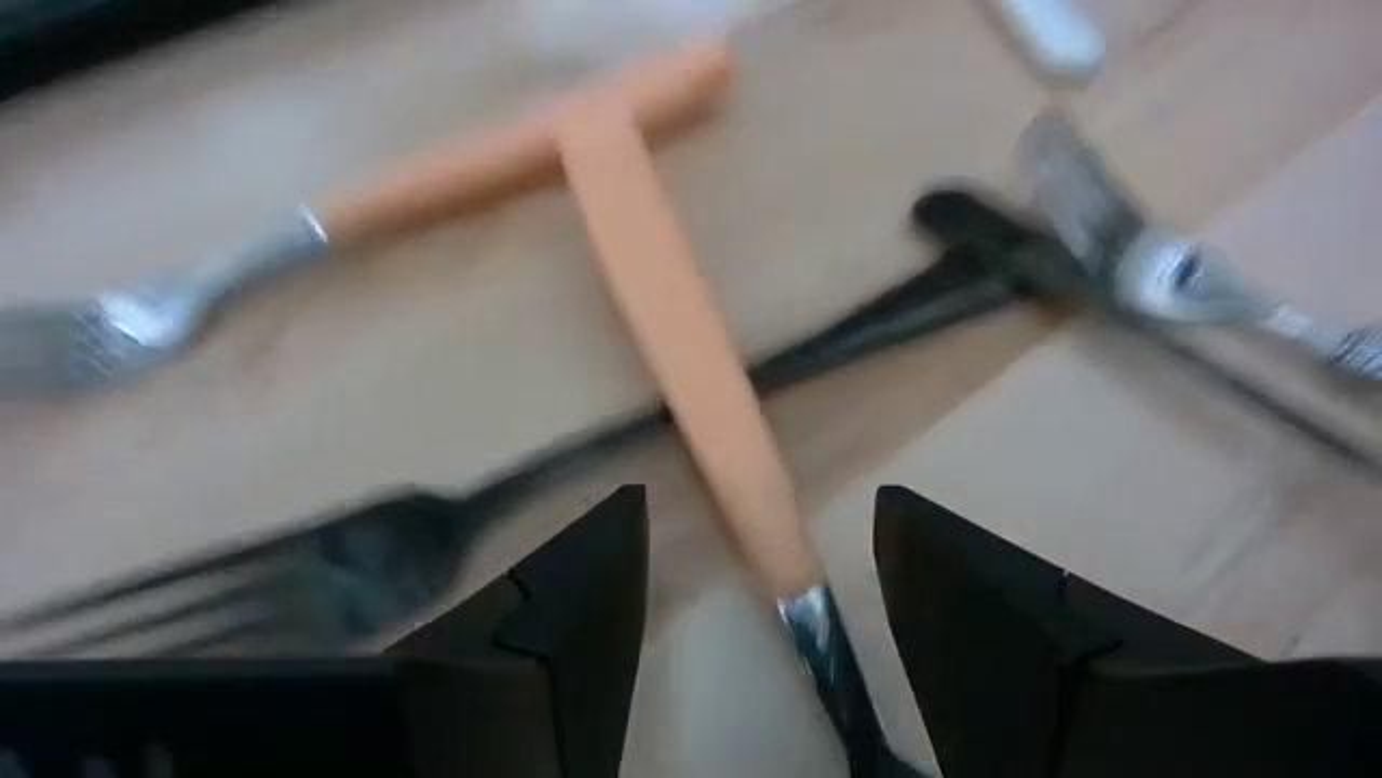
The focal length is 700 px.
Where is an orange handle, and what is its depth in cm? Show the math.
Pixel: (448, 182)
Edges: (326, 228), (726, 66)
Apparent size = √((726 - 326)² + (228 - 66)²) = 432 px
Physical size ≈ 10.2 cm
Distance = focal length × physical size / apparent size = 700 × 10.2 / 432 = 16.5 cm
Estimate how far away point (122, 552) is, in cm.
12.5
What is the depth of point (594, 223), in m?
0.134
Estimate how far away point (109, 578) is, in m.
0.123
